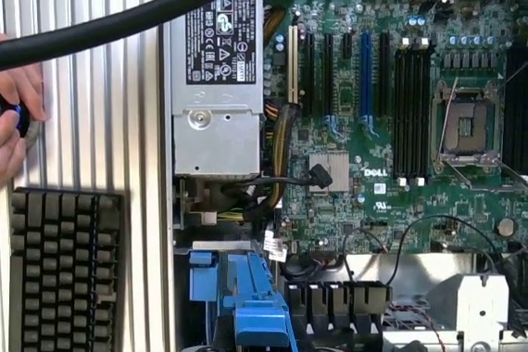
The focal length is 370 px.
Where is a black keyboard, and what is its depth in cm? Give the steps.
Pixel: (66, 233)
Edge pixels: (11, 303), (116, 305)
Span in the image = sqrt((116 - 11)**2 + (305 - 303)**2) = 105 px
Physical span ~ 12.0 cm
Depth = focal length * physical span / span in the image = 370 * 12.0 / 105 = 42.3 cm
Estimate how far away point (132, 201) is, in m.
0.438
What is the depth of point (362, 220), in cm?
42.1
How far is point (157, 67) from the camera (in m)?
0.427
